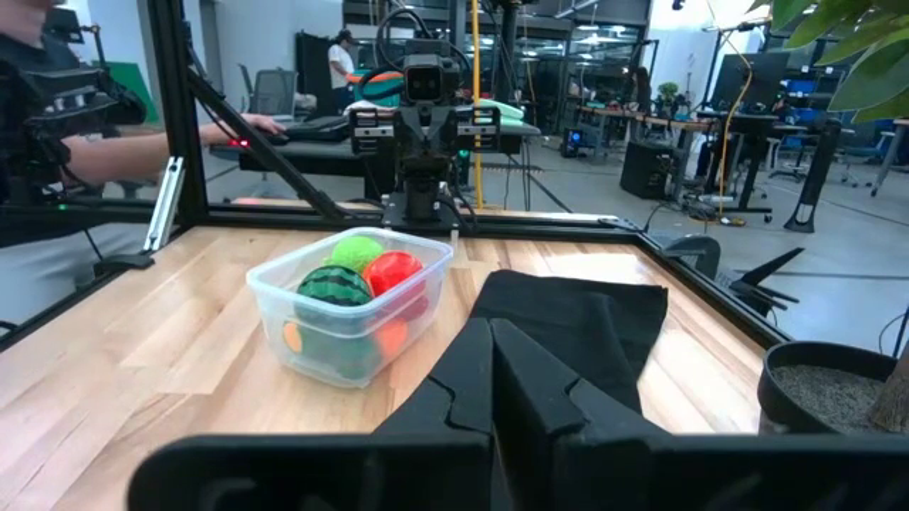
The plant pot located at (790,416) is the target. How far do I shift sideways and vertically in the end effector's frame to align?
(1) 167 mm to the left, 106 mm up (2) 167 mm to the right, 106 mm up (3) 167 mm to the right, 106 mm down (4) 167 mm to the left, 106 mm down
3
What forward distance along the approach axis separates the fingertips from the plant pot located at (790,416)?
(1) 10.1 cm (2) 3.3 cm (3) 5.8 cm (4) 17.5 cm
1
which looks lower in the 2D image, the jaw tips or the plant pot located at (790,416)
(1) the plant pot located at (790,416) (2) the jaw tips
1
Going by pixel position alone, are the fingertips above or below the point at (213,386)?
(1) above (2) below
1
